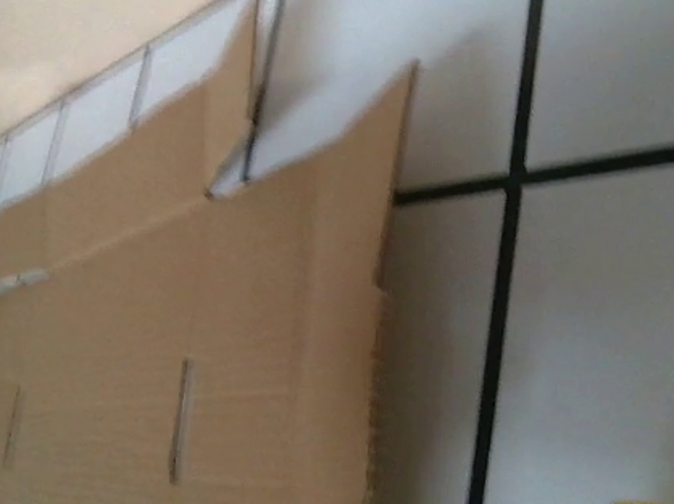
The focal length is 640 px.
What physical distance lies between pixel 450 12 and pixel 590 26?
4.1cm

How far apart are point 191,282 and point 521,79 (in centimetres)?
12.4

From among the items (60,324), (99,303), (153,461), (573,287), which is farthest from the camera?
(60,324)

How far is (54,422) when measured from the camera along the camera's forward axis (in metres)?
0.26

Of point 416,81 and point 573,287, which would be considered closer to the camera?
point 573,287

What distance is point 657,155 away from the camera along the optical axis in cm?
11.6

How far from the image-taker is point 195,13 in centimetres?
27.0

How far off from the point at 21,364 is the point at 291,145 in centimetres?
20.0

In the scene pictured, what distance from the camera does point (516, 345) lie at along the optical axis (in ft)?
0.40

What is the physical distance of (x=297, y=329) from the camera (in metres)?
0.17

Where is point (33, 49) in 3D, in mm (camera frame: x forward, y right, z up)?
(323, -153, 102)

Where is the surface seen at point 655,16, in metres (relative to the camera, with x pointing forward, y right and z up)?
(0.124, 0.059, 0.044)

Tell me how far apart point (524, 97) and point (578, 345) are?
0.06 metres

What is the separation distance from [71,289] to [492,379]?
0.732 feet

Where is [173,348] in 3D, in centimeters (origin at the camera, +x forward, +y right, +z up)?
(21.0, -5.5, -3.3)

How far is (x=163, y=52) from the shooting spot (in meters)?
0.28

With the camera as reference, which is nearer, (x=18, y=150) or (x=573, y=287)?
(x=573, y=287)

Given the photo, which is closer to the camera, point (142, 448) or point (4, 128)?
point (142, 448)

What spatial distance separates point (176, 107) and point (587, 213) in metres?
0.18

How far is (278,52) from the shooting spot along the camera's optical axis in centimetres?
21.7

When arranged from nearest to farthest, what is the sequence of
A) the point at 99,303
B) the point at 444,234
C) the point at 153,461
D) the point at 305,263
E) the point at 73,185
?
the point at 444,234
the point at 305,263
the point at 153,461
the point at 99,303
the point at 73,185

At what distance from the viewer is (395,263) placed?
0.15m

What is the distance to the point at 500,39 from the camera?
0.492ft
